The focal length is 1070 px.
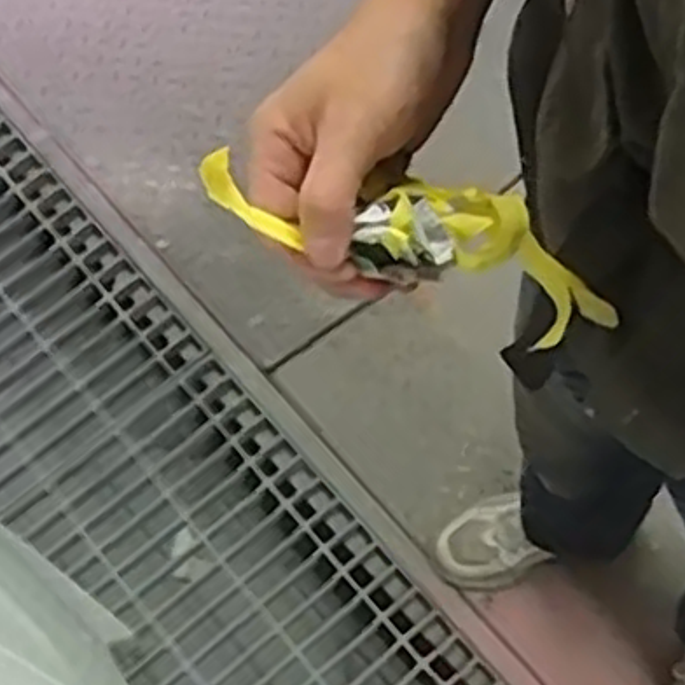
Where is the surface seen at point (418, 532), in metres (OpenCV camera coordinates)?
(0.098, 0.244, 1.356)

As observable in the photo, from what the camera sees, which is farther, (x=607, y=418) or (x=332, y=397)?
(x=332, y=397)

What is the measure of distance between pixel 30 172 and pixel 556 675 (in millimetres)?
1000

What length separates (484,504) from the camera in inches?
52.66

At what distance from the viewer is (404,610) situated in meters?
0.812

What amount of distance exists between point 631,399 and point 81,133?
1.251m

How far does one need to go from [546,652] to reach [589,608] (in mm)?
82

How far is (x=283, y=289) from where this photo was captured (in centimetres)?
151.5

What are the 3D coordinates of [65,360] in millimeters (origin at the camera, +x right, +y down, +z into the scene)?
(-373, 26, 1476)

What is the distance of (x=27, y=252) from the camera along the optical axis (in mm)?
1530

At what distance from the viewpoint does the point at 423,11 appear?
1.370ft

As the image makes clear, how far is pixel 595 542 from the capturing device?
1.209 metres

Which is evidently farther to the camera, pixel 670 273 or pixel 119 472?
pixel 119 472

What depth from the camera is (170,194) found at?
1.630m

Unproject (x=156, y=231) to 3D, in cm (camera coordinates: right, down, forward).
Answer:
(-26.9, -15.9, 158.7)

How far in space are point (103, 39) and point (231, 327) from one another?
1.606ft

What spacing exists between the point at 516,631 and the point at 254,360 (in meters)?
0.505

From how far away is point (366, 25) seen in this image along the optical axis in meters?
0.425

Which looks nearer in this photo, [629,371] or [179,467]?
[629,371]

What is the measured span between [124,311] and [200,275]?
0.116 m

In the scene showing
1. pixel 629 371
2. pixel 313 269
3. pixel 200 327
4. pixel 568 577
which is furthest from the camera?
pixel 200 327

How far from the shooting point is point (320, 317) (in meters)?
1.486

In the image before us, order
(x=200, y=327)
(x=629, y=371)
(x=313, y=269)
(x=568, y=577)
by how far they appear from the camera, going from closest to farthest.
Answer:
(x=313, y=269), (x=629, y=371), (x=568, y=577), (x=200, y=327)
